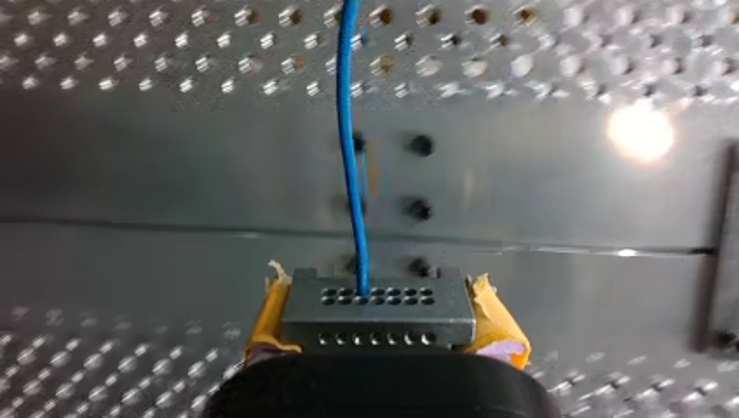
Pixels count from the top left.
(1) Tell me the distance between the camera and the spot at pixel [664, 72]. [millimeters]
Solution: 217
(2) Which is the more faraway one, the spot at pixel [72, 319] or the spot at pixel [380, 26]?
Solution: spot at pixel [72, 319]
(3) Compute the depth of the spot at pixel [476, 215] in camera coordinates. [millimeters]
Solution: 241
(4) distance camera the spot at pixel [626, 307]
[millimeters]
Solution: 243
